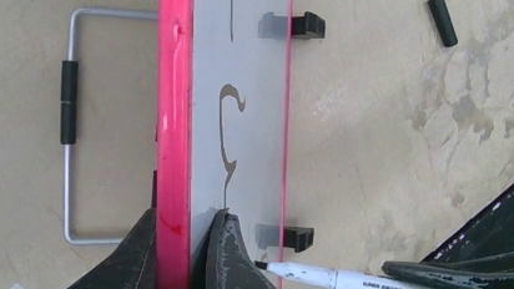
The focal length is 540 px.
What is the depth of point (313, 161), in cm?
40.6
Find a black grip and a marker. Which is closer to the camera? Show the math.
Black grip: at (70, 66), depth ≈ 34.0 cm
Marker: at (357, 284), depth ≈ 21.8 cm
Compare the depths: 21.8 < 34.0
Closer to the camera: marker
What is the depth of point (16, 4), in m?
0.330
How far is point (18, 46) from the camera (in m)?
0.333
